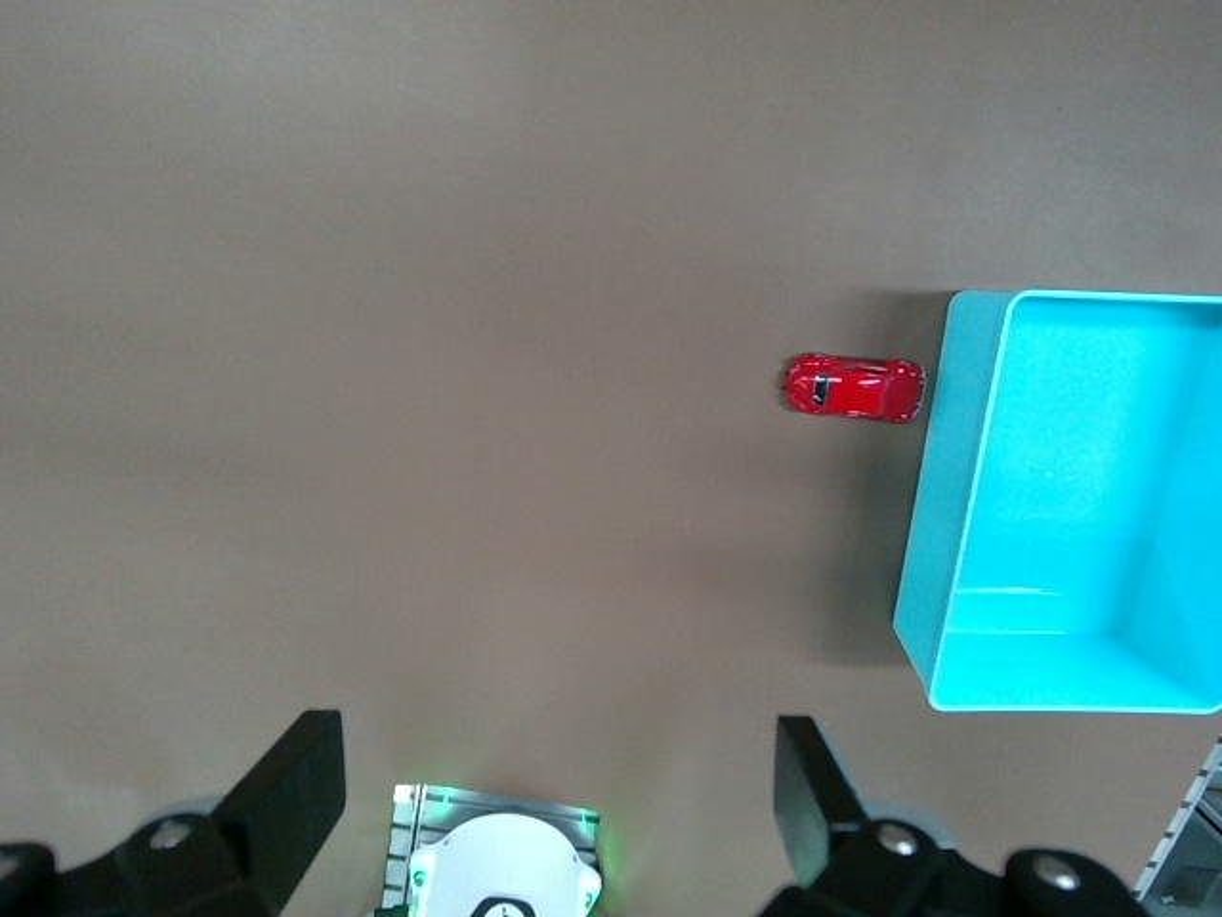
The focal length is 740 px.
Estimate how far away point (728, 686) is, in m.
0.678
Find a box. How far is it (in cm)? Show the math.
Location: (1062, 501)
Edges: (1057, 291), (1057, 711)
Apparent span = 711 − 291 = 420 px
Actual span ≈ 32.8 cm
Depth = focal length × actual span ÷ apparent span = 740 × 32.8 ÷ 420 = 57.8 cm
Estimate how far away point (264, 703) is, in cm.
66.9
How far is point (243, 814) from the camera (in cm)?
11.3
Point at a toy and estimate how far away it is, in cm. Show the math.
Location: (854, 388)
Edges: (783, 383), (922, 393)
Apparent span = √((922 − 783)² + (393 − 383)²) = 139 px
Actual span ≈ 10.9 cm
Depth = focal length × actual span ÷ apparent span = 740 × 10.9 ÷ 139 = 58.0 cm
